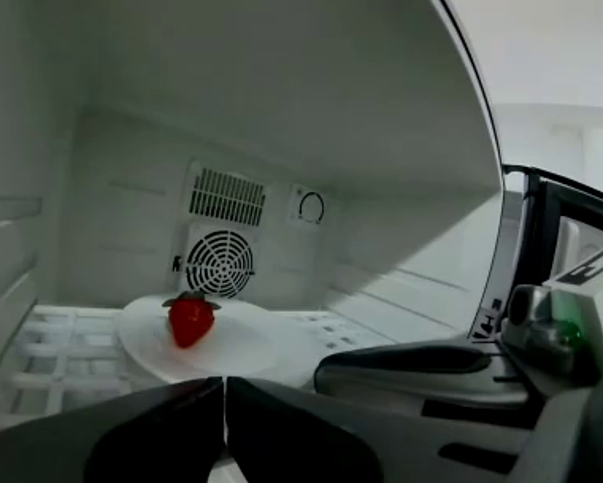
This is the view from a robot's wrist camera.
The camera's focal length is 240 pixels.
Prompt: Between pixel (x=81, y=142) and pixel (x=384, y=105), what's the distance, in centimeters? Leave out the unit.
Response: 22.2

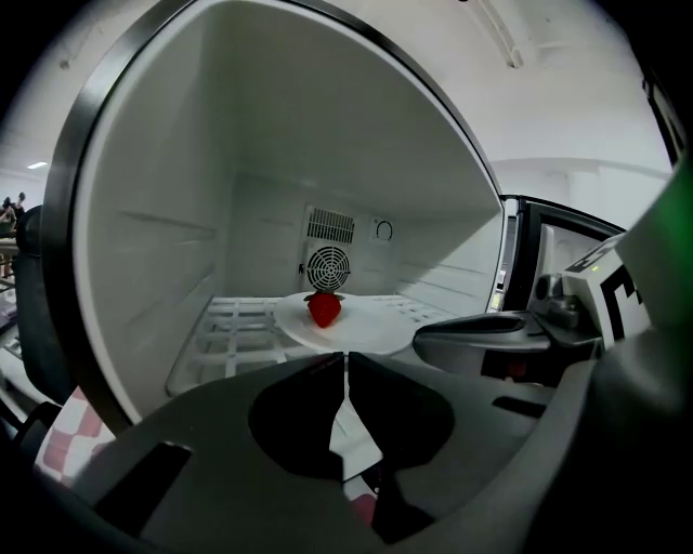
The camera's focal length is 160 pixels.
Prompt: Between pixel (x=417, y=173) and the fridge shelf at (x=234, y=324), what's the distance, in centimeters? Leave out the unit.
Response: 25.0

